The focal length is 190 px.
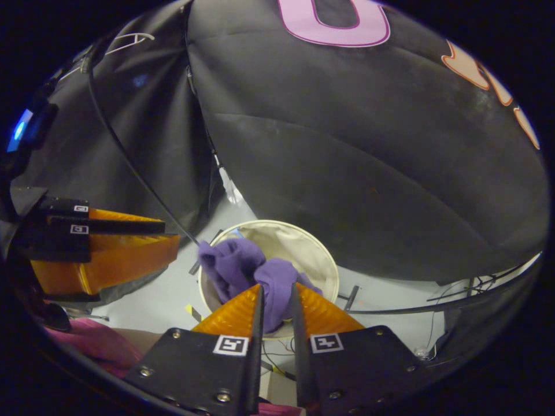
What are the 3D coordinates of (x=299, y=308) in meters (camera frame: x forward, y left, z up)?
(0.105, -0.015, -0.075)

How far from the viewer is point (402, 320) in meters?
0.495

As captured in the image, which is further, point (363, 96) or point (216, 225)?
point (216, 225)

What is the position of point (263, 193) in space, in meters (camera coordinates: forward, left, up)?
(0.735, 0.057, 0.065)

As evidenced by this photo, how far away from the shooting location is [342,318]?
0.087 metres

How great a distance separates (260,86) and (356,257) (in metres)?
0.783

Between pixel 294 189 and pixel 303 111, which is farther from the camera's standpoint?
pixel 294 189

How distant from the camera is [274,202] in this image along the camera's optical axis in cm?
73.7

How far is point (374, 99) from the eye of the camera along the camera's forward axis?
289 millimetres

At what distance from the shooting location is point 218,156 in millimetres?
728

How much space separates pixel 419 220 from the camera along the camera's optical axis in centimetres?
41.8

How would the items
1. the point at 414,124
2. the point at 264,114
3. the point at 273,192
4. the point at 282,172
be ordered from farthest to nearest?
the point at 273,192, the point at 282,172, the point at 264,114, the point at 414,124

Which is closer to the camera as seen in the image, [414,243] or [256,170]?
[414,243]

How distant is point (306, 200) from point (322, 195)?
7.0 cm

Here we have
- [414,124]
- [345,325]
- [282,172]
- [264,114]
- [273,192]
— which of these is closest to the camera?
[345,325]

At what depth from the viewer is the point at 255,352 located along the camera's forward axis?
6.0 cm

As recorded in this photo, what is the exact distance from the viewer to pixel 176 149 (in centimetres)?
61.3

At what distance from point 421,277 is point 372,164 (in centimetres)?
59.0

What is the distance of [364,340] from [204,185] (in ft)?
3.002

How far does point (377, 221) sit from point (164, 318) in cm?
103.3

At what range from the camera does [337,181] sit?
1.663ft

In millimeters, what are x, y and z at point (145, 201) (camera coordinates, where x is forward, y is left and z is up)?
(671, 588, 38)

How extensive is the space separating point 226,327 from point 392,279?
83.3cm
